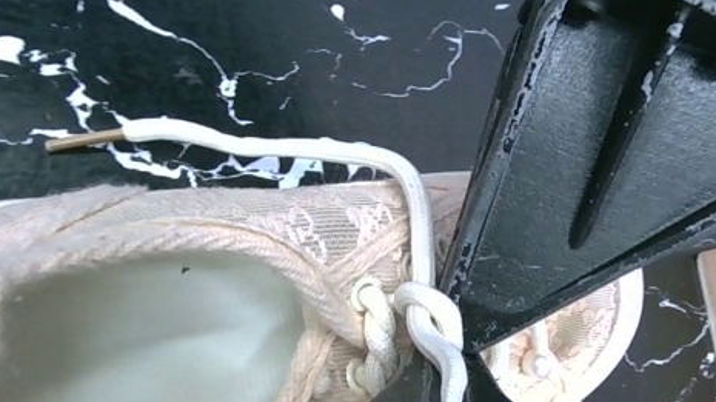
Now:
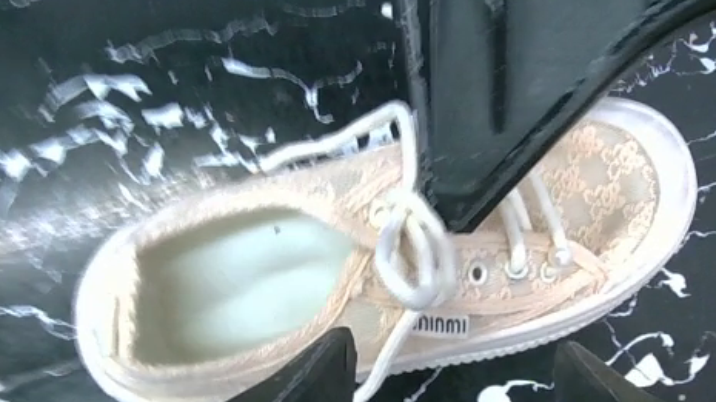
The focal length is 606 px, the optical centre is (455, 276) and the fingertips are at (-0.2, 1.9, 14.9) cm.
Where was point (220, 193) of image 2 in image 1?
[147, 211]
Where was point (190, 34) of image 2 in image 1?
out of view
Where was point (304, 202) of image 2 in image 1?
[286, 259]
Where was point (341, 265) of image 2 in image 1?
[289, 345]
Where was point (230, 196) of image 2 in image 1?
[174, 224]
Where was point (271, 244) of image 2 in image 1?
[183, 292]
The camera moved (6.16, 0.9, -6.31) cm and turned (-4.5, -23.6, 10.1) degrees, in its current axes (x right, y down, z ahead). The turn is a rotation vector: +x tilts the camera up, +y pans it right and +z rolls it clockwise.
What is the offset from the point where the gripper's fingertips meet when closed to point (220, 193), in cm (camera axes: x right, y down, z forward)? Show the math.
In image 1: (147, 211)
Lens distortion: small
Corrected for the turn = (147, 211) rotated by (4.5, 23.6, -10.1) degrees = (408, 201)
Disparity in x = 408 − 220 = 188 px
Pixels from centre = 408 − 455 = -47 px
Depth = (focal length × move right − pixels from centre × move ahead) / disparity = (606 × 6.16 − (-47) × (-6.31)) / 188 = (3732.96 − 296.57) / 188 = 3436.39 / 188 = 18.3 cm
Right of the camera = (x − centre x) × depth / focal length = (220 − 455) × 18.3 / 606 = -7.1 cm
Down from the camera = (y − centre y) × depth / focal length = (193 − 276) × 18.3 / 606 = -2.5 cm
Offset = (right, down, depth) − fingertips = (-7.1, -2.5, 18.3) − (-0.2, 1.9, 14.9) = (-6.9, -4.4, 3.4) cm
Is that point where the fingertips would close? no
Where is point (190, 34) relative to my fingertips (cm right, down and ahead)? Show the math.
In image 1: out of view, so can't triangulate
Depth ≈ 25.7 cm
Right of the camera ≈ -11.4 cm
Down from the camera ≈ -10.4 cm
Offset = (right, down, depth) − fingertips = (-11.4, -10.4, 25.7) − (-0.2, 1.9, 14.9) = (-11.2, -12.3, 10.8) cm
Is that point where the fingertips would close? no
